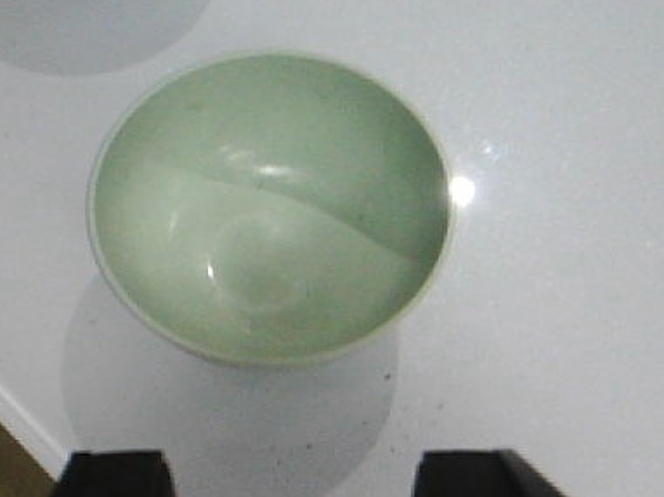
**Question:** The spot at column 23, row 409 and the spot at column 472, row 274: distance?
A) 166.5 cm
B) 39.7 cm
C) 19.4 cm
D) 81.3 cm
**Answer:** C)

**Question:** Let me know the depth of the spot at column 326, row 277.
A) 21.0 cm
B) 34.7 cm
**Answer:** B)

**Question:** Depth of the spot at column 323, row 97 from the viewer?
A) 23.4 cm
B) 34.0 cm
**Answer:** B)

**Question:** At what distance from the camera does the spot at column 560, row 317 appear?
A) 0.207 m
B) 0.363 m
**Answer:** B)

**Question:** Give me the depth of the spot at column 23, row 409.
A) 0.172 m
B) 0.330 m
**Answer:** B)

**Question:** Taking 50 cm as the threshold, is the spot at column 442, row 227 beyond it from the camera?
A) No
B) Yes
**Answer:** A)

